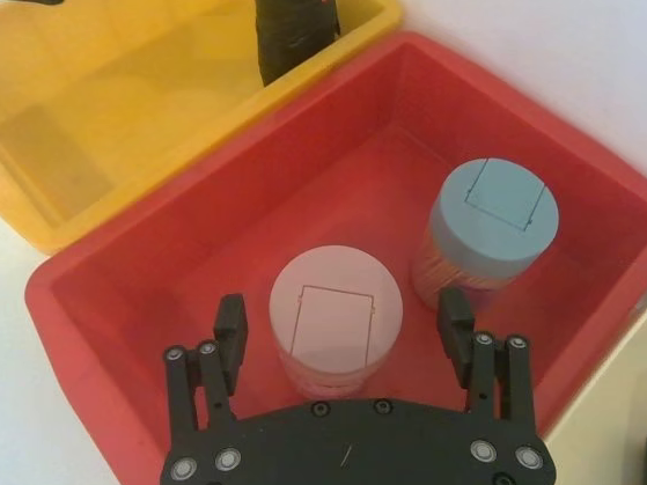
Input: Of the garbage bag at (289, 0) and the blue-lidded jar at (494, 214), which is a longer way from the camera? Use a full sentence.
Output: Between the garbage bag at (289, 0) and the blue-lidded jar at (494, 214), the more distant from the lens is the garbage bag.
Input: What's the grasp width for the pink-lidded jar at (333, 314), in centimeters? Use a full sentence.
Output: Measured across, the pink-lidded jar at (333, 314) comes to 4.8 centimeters.
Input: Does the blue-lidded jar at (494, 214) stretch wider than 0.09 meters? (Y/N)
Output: N.
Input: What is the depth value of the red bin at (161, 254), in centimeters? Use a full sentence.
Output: Looking through the camera, the red bin at (161, 254) is about 22.8 centimeters away.
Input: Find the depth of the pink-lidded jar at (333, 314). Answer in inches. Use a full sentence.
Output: Measured from the camera, the pink-lidded jar at (333, 314) is 6.5 inches away.
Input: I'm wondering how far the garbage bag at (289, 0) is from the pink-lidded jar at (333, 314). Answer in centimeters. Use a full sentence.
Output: The distance from the pink-lidded jar at (333, 314) to the garbage bag at (289, 0) is 16.8 centimeters.
